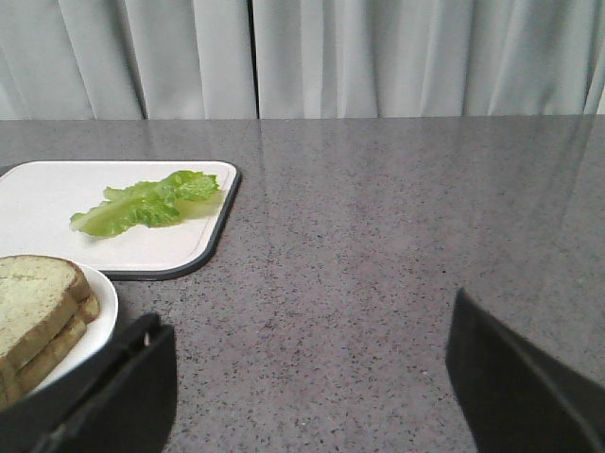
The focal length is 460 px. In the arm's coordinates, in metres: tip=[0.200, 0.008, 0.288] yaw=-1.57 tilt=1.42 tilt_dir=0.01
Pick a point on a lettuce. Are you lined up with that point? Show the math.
Lettuce: at (149, 203)
Where the gripper would land if it went straight down: below the picture
Error right in the picture ≈ -0.177 m
Error up in the picture ≈ 0.360 m
Picture right, in the arm's axes = (cos(yaw), sin(yaw)) = (cos(-1.57), sin(-1.57)) = (0.001, -1.000)
Picture up, in the arm's axes = (-sin(yaw), cos(yaw)) = (1.000, 0.001)
Move = error right × picture right + error up × picture up = -0.177 × (0.001, -1.000) + 0.360 × (1.000, 0.001) = (0.360, 0.177) m
Goal = tip + move = (0.200, 0.008) + (0.360, 0.177) = (0.560, 0.185) m
Length of the move = √(0.360² + 0.177²) = 0.401 m
Lined up (within 0.02 m)? 0.401 ≥ 0.02, so no
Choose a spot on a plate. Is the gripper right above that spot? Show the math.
Plate: at (99, 330)
Where the gripper would land if it went straight down: below the picture
Error right in the picture ≈ -0.170 m
Error up in the picture ≈ 0.186 m
Picture right, in the arm's axes = (cos(yaw), sin(yaw)) = (cos(-1.57), sin(-1.57)) = (0.001, -1.000)
Picture up, in the arm's axes = (-sin(yaw), cos(yaw)) = (1.000, 0.001)
Move = error right × picture right + error up × picture up = -0.170 × (0.001, -1.000) + 0.186 × (1.000, 0.001) = (0.186, 0.170) m
Goal = tip + move = (0.200, 0.008) + (0.186, 0.170) = (0.386, 0.178) m
Length of the move = √(0.186² + 0.170²) = 0.252 m
Lined up (within 0.02 m)? 0.252 ≥ 0.02, so no
